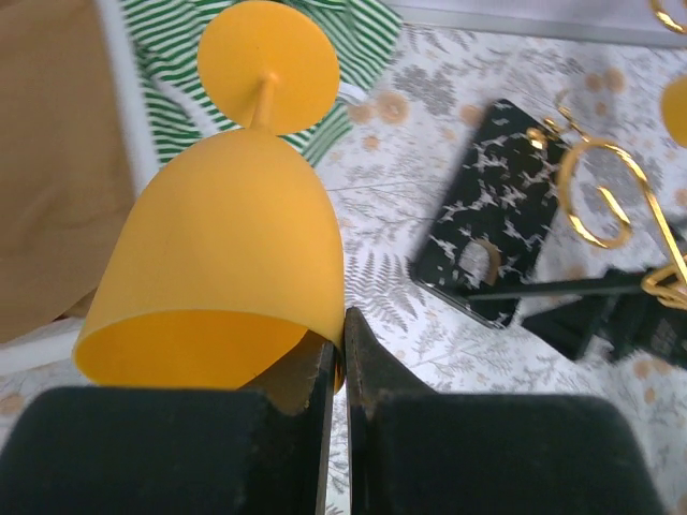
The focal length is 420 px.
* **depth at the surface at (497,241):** 50.0 centimetres
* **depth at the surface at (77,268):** 31.7 centimetres
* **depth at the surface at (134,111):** 32.0 centimetres
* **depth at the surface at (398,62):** 50.5 centimetres
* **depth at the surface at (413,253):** 48.8 centimetres
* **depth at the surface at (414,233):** 49.0 centimetres
